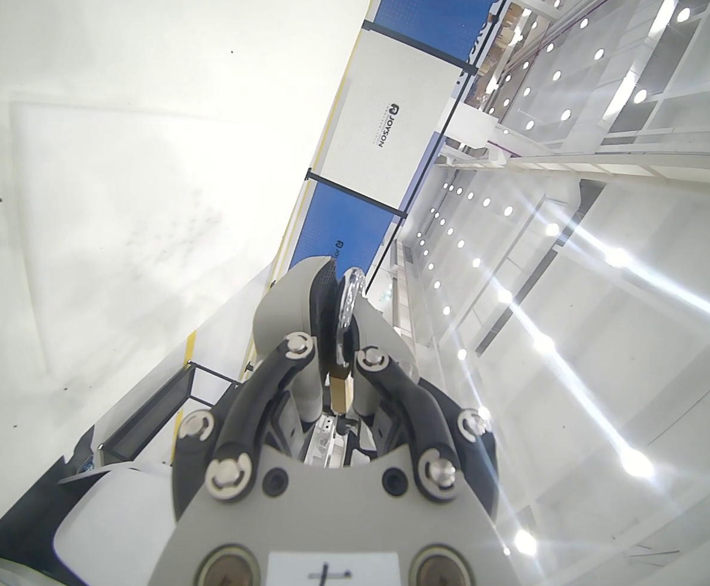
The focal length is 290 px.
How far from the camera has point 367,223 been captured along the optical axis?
3451 mm

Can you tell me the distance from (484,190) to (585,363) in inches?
268.93

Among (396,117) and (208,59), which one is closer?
(208,59)

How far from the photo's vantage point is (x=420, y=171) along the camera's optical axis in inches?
122.60

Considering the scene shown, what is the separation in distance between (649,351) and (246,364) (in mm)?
7605

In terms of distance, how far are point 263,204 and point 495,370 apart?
939.5 cm

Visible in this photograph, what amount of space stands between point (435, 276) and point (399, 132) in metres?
8.931

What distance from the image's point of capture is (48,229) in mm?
151

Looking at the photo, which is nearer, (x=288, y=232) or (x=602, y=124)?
(x=288, y=232)

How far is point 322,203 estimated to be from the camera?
11.194 feet

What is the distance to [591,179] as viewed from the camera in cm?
743.3

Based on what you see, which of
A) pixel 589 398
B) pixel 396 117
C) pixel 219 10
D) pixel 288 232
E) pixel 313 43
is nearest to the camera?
pixel 219 10

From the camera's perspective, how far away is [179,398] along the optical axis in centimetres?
226.1

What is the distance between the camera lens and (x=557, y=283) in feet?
24.794

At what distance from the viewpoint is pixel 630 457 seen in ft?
17.206

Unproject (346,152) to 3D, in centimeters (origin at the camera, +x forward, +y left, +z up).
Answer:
(311.5, 8.8, 156.2)

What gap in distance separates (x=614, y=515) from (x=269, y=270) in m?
7.802

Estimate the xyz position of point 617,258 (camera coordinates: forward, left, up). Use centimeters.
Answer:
(635.7, -597.9, 77.8)

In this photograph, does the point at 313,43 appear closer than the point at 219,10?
No

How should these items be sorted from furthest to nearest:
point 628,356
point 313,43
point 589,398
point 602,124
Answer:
1. point 602,124
2. point 589,398
3. point 628,356
4. point 313,43

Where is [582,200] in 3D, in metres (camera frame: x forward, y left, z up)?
(7.528, -6.105, 2.483)

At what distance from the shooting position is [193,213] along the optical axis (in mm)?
286

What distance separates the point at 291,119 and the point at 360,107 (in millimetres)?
3000
